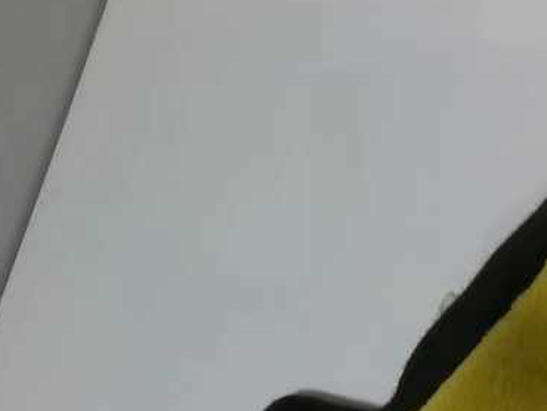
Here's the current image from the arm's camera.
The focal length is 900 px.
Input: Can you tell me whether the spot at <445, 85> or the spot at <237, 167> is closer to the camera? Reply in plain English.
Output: The closer one is the spot at <445, 85>.
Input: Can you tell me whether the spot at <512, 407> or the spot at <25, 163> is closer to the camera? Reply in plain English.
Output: The closer one is the spot at <512, 407>.
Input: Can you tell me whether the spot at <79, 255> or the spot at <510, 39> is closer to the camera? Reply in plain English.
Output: The closer one is the spot at <510, 39>.
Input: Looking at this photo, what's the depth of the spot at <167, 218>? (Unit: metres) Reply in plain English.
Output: The camera is 0.313 m from the spot at <167, 218>.
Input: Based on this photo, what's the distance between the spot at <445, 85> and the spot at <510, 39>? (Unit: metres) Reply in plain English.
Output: About 0.020 m, straight-line.
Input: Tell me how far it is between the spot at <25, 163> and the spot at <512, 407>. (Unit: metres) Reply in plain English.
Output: About 0.245 m, straight-line.
